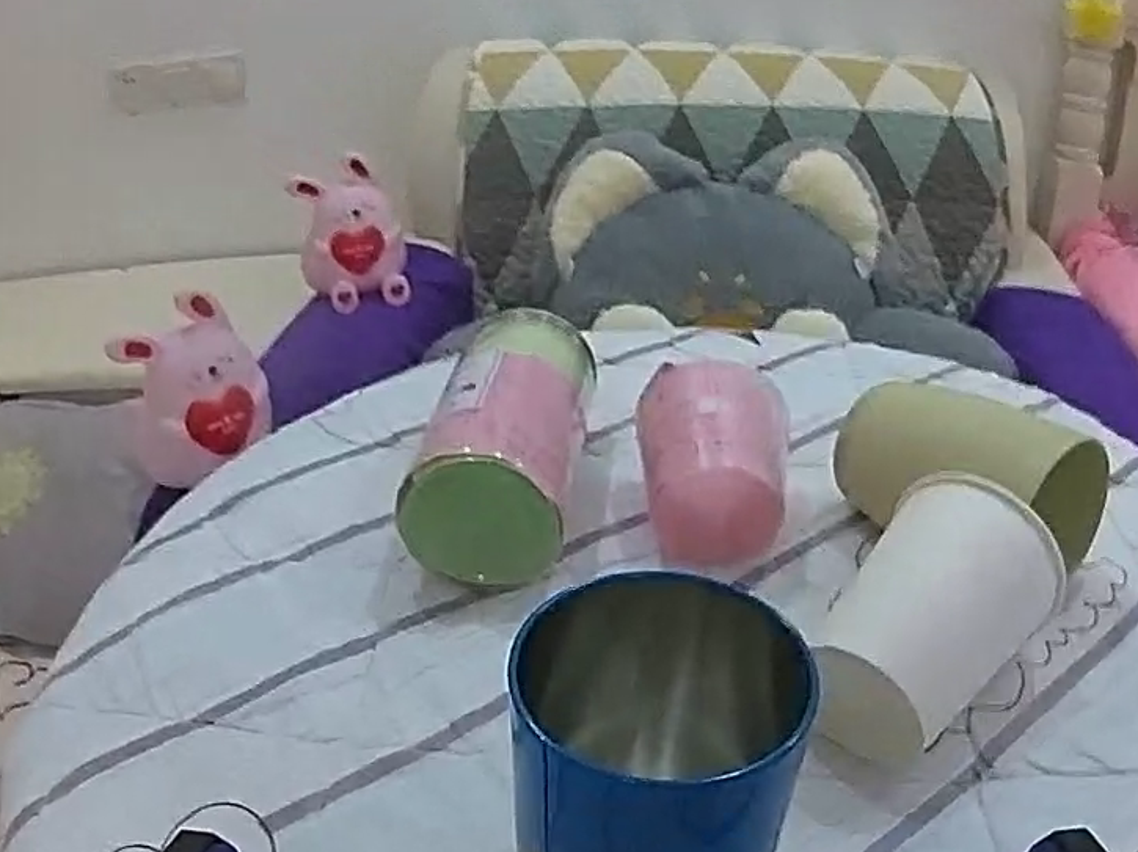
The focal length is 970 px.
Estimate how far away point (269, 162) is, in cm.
128.1
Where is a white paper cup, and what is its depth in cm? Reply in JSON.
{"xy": [966, 570], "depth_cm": 30.1}
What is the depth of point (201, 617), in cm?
36.3
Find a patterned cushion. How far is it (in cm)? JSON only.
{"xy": [914, 123], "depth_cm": 103.2}
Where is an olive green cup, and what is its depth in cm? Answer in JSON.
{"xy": [904, 435], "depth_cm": 37.8}
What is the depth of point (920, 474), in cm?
36.9
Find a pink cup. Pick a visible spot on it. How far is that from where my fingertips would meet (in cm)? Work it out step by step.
Where the fingertips would meet: pixel (628, 819), depth ≈ 13.1 cm
Pink cup: pixel (713, 421), depth ≈ 38.1 cm
Ahead = object depth - fingertip depth = 38.1 - 13.1 = 25.0 cm
Right of the fingertips ≈ 3.3 cm
Down from the fingertips ≈ -9.3 cm
Total distance = √(ahead² + right² + down²) = √(25.0² + 3.3² + (-9.3)²) = 26.9 cm
